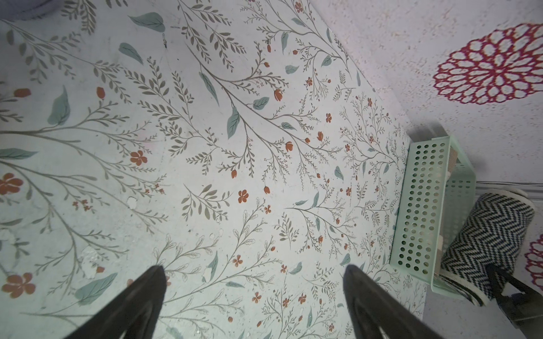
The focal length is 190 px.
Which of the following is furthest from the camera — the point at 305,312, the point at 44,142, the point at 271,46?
the point at 305,312

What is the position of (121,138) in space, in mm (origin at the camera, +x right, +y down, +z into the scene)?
(-136, -28, 188)

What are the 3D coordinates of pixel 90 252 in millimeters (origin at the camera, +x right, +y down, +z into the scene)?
(-154, 72, 173)

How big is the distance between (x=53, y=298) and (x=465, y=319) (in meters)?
0.920

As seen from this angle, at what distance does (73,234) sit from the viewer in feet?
0.550

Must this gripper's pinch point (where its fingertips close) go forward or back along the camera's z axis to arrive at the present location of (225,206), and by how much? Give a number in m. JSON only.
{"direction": "forward", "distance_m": 0.147}

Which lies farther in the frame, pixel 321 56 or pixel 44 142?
pixel 321 56

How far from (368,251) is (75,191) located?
1.561ft

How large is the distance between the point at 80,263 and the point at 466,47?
1.937ft

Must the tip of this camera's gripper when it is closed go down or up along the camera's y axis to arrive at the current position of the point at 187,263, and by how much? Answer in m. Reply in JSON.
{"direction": "down", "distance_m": 0.051}

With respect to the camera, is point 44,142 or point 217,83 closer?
point 44,142

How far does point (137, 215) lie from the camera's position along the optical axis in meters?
0.193

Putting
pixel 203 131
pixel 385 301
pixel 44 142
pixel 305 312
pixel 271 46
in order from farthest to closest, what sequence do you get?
pixel 305 312 → pixel 271 46 → pixel 203 131 → pixel 44 142 → pixel 385 301

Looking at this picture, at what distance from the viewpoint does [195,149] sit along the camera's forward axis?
0.225 m

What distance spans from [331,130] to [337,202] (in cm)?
12.4

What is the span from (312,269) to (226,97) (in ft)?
0.934

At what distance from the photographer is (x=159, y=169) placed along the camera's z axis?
0.205 meters

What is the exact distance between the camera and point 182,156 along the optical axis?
0.712 feet

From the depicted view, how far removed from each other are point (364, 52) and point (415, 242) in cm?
40.9

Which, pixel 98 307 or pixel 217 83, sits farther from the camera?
pixel 217 83

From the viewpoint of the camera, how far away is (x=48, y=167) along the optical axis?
0.528 feet

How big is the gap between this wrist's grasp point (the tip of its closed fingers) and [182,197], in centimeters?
15.0

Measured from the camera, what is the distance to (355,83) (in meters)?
0.374

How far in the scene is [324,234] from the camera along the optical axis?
33.0cm

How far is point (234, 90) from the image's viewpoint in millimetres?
250

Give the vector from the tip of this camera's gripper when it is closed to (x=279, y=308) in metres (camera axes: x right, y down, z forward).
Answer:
(0.030, 0.146, 0.188)

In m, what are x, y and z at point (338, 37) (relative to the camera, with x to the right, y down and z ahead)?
(0.149, -0.230, 0.354)
